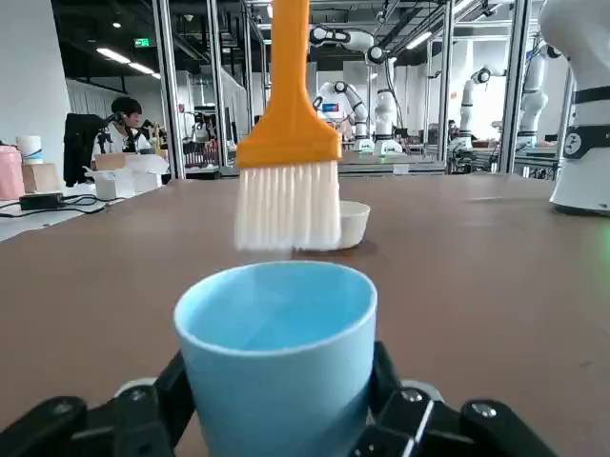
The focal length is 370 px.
1. The brush near x=288, y=153 — depth, in centimeters? Tell me briefly.
The camera is 17 centimetres from the brush near x=288, y=153.
2. Can you tell how far point x=329, y=354 is from the camera, in centimeters? Tell me briefly.
Estimated at 10 centimetres.
3. Less than 100 centimetres between the lens and point x=156, y=223? Write 1 for yes and 0 for no.
1
4. Distance between point x=537, y=96 and the brush near x=288, y=153 please
Answer in centimeters. Tell me briefly.
That's roughly 279 centimetres.
5. Compare the depth of point x=537, y=96 and point x=355, y=398. Which is farther? Tell me briefly.
It's point x=537, y=96.
6. distance from point x=173, y=119 to point x=432, y=191, in centimeters? Tell me briefly.
Around 88 centimetres.
7. Distance from point x=156, y=223 to point x=355, y=398, in centimeters? Tell me briefly.
Somewhere around 62 centimetres.
